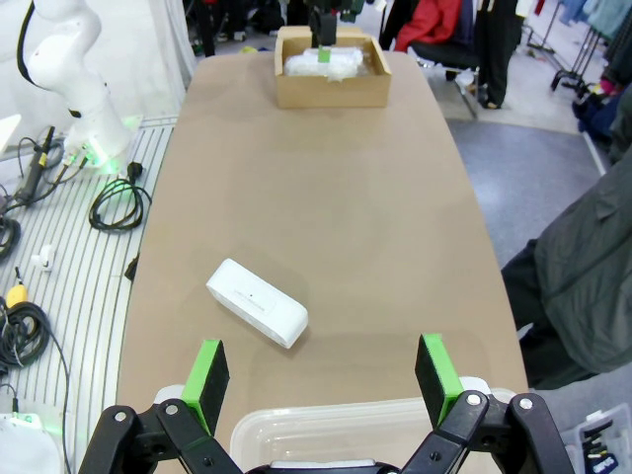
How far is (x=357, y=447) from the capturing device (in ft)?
1.34

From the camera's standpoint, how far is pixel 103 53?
4.994 ft

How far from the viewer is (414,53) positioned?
2.11m

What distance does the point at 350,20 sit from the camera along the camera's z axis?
149.0 centimetres

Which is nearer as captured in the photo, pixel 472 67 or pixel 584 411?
pixel 584 411

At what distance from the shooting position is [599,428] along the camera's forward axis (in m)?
1.03

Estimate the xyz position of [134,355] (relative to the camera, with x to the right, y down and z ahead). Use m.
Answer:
(-0.265, 0.160, 0.464)

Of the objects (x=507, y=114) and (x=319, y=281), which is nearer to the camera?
(x=319, y=281)

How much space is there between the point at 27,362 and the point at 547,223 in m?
2.34

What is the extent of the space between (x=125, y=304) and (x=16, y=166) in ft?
2.49

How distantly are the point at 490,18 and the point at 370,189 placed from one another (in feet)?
6.63

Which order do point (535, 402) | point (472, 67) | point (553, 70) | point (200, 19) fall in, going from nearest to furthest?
point (535, 402) < point (200, 19) < point (472, 67) < point (553, 70)

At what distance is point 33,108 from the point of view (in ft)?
5.38

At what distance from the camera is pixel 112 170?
819 mm

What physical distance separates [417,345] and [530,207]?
1.79 m

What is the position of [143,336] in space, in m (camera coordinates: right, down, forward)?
(-0.256, 0.135, 0.480)

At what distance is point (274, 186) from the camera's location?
2.069 ft

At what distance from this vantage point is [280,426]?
0.36 meters

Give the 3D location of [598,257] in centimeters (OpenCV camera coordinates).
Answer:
(50.0, 2.1, 49.9)

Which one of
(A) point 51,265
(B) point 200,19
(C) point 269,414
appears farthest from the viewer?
(B) point 200,19

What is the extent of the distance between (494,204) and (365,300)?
1634mm

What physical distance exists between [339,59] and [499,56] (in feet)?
6.23

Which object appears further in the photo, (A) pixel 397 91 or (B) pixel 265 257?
(A) pixel 397 91
